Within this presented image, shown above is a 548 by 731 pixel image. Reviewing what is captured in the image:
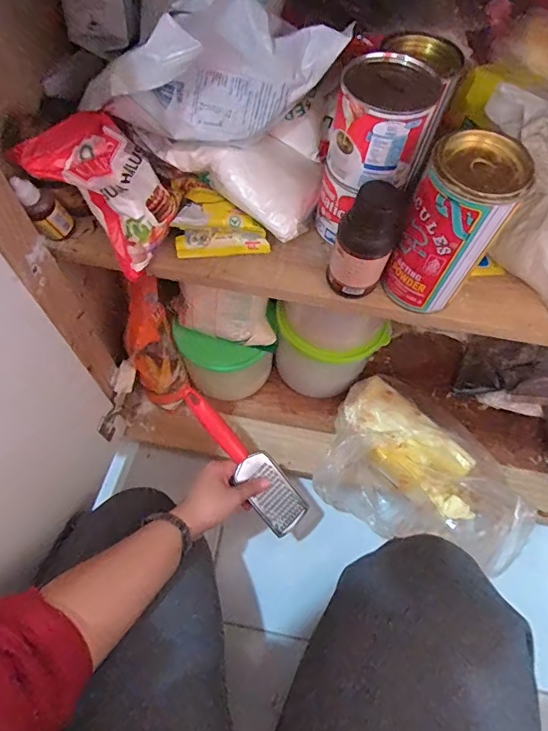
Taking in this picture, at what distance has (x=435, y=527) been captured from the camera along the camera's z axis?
688 millimetres

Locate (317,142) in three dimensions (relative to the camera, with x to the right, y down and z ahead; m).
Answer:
(0.042, -0.221, 0.434)

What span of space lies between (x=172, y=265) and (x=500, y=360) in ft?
1.93

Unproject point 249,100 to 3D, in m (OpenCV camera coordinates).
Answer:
(-0.020, -0.213, 0.350)

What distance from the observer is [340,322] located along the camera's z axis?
0.62m

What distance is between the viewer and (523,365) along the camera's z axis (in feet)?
2.50

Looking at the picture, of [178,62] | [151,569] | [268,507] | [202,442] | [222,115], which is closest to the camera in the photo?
[178,62]

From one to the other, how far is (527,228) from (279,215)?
22.2cm

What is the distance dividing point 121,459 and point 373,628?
1.540ft

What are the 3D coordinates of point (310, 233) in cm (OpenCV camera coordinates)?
(3.7, -13.5, 45.5)

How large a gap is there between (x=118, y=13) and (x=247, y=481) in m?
0.52

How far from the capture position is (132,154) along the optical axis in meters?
0.39

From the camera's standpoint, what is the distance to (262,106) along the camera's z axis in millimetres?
353

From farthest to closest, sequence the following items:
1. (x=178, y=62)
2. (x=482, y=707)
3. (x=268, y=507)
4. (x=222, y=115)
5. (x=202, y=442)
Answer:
(x=202, y=442)
(x=268, y=507)
(x=482, y=707)
(x=222, y=115)
(x=178, y=62)

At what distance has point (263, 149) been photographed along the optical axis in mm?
415

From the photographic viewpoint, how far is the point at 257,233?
1.429ft

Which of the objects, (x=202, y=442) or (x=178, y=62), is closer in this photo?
(x=178, y=62)

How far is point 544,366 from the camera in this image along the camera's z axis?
75.5 cm

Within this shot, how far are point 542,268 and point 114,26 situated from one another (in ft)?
1.43

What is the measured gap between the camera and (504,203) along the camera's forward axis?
0.995 feet

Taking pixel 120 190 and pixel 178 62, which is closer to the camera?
pixel 178 62

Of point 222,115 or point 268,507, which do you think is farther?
point 268,507

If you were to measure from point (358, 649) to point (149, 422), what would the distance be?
43.4 cm
